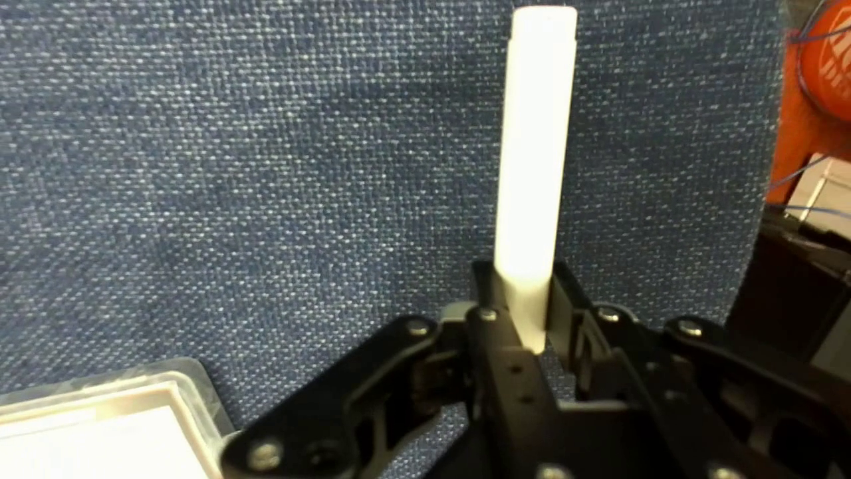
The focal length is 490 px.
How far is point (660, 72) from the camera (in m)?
0.191
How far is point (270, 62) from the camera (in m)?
0.184
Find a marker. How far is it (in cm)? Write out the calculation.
Pixel: (536, 146)
Edge pixels: (498, 175), (562, 181)
Span in the image = sqrt((562 - 498)^2 + (181 - 175)^2) = 64 px
True span ≈ 1.9 cm
Distance = focal length * true span / span in the image = 490 * 1.9 / 64 = 14.5 cm
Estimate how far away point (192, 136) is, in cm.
19.3
